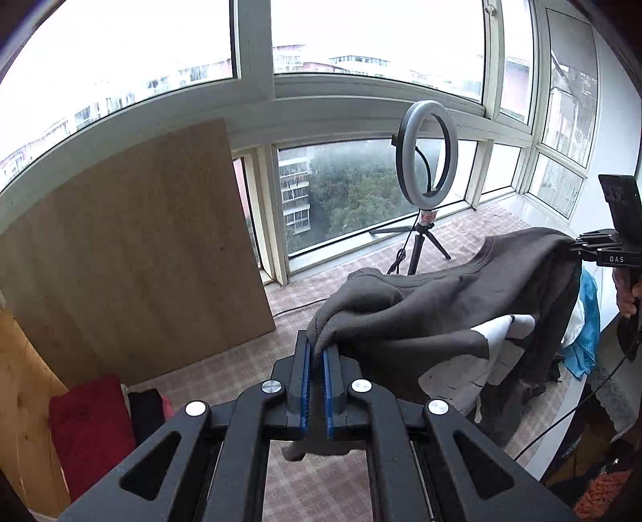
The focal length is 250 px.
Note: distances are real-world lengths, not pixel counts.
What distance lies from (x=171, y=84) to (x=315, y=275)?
1.755 feet

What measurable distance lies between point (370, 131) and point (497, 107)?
719 mm

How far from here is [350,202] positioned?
666 millimetres

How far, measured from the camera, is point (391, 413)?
0.203 ft

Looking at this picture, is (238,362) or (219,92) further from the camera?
(238,362)

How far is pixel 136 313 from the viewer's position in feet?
1.170

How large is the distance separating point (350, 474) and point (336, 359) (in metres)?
0.349

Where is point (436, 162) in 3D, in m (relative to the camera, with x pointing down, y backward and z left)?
(-0.384, -0.738, -0.422)

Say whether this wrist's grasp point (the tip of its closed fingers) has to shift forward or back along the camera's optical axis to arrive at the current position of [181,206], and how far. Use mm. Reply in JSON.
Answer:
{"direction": "forward", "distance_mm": 197}

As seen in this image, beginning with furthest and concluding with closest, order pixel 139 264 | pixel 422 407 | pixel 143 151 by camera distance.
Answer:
pixel 139 264, pixel 143 151, pixel 422 407

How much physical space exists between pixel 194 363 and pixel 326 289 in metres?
0.348

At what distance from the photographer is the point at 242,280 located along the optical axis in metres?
0.433

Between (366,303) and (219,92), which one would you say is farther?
(219,92)

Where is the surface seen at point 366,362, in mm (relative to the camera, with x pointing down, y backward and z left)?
(48, -121, -26)

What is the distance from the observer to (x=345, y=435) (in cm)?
6.4

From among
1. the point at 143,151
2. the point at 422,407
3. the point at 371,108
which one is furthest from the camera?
the point at 371,108

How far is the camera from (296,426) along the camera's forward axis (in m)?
0.064

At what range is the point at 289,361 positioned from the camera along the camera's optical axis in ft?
0.313

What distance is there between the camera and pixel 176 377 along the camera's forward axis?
411 millimetres

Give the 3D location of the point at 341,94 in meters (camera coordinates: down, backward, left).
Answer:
(-0.368, -0.418, -0.050)

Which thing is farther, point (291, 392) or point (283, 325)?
point (283, 325)

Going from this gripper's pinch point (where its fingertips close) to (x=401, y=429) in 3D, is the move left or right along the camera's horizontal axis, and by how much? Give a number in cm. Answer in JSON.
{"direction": "right", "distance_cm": 2.3}

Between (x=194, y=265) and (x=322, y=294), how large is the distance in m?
0.306

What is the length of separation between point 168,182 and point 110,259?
6.34 inches

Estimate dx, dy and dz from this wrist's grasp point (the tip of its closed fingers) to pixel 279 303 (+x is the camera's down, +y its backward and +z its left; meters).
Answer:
(0.040, -0.432, 0.086)

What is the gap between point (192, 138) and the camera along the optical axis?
0.955 feet

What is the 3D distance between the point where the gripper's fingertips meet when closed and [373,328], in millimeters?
32
